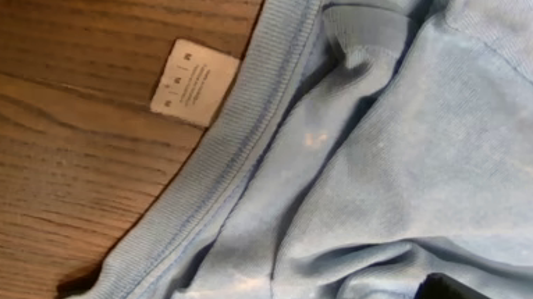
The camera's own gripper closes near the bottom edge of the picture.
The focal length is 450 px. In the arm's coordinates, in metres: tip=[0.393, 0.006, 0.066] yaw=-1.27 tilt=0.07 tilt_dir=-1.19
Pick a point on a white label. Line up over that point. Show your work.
White label: pixel (199, 70)
Spot straight below the gripper: (187, 133)
Offset right in the picture ≈ 0.004 m
Offset up in the picture ≈ 0.024 m
Picture right, in the arm's axes = (cos(yaw), sin(yaw)) = (cos(-1.27), sin(-1.27)) = (0.296, -0.955)
Picture up, in the arm's axes = (-sin(yaw), cos(yaw)) = (0.955, 0.296)
Move = offset right · picture right + offset up · picture up = 0.004 · (0.296, -0.955) + 0.024 · (0.955, 0.296) = (0.024, 0.003) m
Goal = tip + move = (0.393, 0.006) + (0.024, 0.003) = (0.417, 0.009) m
Length of the move = √(0.024² + 0.003²) = 0.024 m
Lined up to begin with (within 0.02 m)? 0.024 ≥ 0.02, so no
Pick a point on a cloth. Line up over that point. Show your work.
Cloth: pixel (422, 148)
Spot straight below the gripper: (187, 133)
Offset right in the picture ≈ 0.085 m
Offset up in the picture ≈ -0.004 m
Picture right, in the arm's axes = (cos(yaw), sin(yaw)) = (cos(-1.27), sin(-1.27)) = (0.296, -0.955)
Picture up, in the arm's axes = (-sin(yaw), cos(yaw)) = (0.955, 0.296)
Move = offset right · picture right + offset up · picture up = 0.085 · (0.296, -0.955) + (-0.004) · (0.955, 0.296) = (0.021, -0.082) m
Goal = tip + move = (0.393, 0.006) + (0.021, -0.082) = (0.414, -0.076) m
Length of the move = √(0.021² + (-0.082)²) = 0.085 m
Lined up to begin with (within 0.02 m)? 0.085 ≥ 0.02, so no
